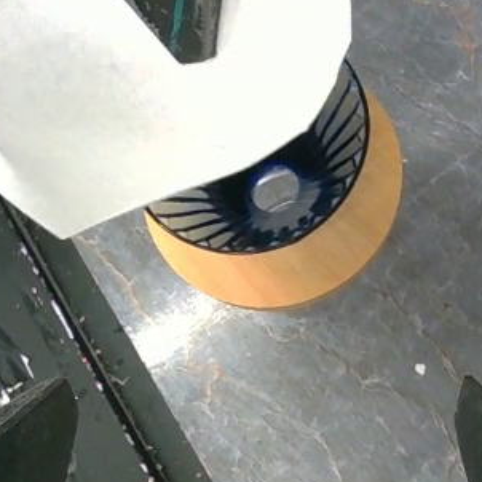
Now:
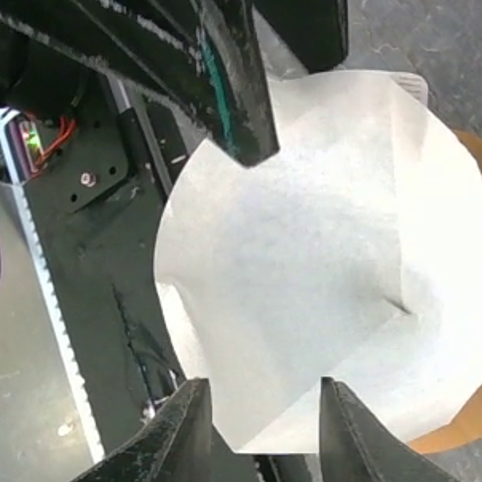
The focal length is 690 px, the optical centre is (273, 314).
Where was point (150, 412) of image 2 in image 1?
[4, 400]
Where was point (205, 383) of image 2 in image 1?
moved
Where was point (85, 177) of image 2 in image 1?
out of view
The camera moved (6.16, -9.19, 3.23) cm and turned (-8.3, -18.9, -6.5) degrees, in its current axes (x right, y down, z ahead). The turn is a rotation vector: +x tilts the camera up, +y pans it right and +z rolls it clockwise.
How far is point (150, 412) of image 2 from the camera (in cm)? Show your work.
Match in image 1: (4, 400)
Lens distortion: small
With the camera's turn undone = (4, 400) rotated by (8.3, 18.9, 6.5) degrees = (243, 280)
Shift in y = 280 - 412 = -132 px
Pixels from centre = 280 - 314 = -34 px
Depth = (focal length · move down - pixels from centre · move ahead) / shift = (690 · (-9.19) - (-34) · 3.23) / (-132) = (-6341.1 - (-109.82)) / (-132) = -6231.28 / (-132) = 47.2 cm
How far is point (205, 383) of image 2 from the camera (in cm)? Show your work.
Match in image 1: it moved, so can't triangulate
Estimated depth ≈ 14.2 cm
